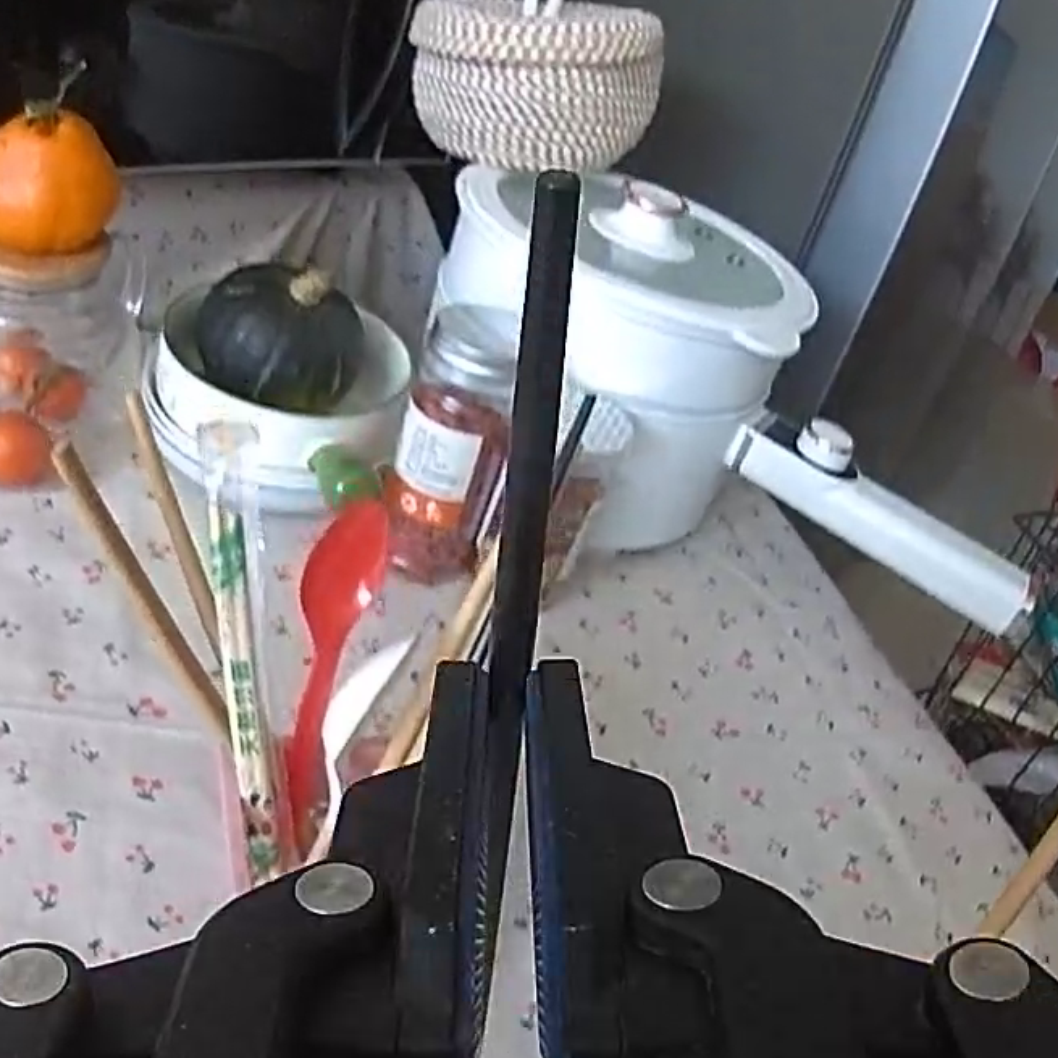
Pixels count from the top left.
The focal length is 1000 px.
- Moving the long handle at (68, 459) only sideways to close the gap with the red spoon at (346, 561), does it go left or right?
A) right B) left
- A
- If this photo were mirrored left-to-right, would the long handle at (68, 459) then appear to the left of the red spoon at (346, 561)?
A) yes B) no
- B
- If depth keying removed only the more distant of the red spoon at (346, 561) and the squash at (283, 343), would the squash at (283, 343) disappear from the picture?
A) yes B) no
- A
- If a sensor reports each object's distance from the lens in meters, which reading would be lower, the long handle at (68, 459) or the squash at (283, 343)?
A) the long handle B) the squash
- A
